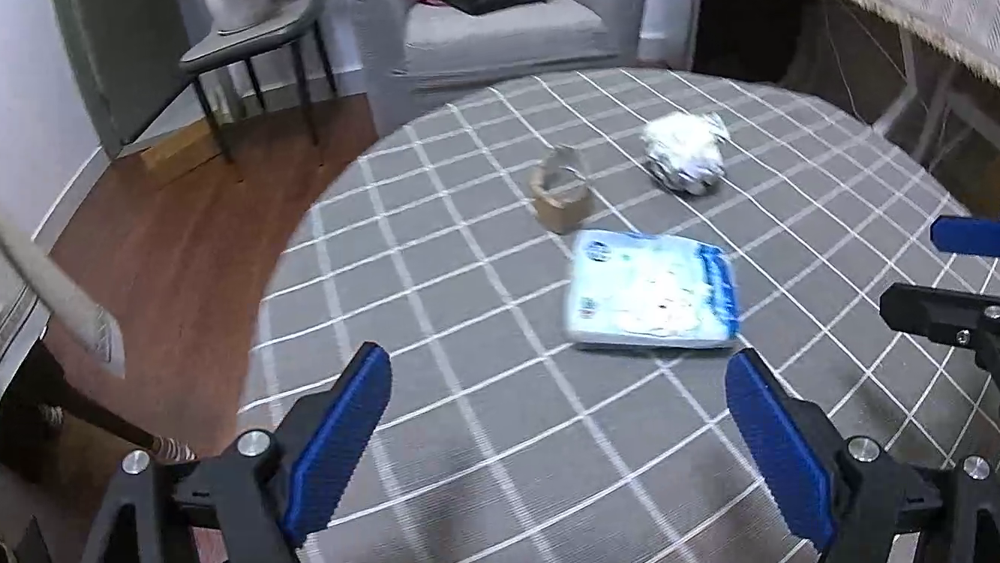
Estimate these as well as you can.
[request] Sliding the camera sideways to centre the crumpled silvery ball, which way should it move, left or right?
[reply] Right.
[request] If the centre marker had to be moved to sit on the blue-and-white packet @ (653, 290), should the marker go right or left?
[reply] Right.
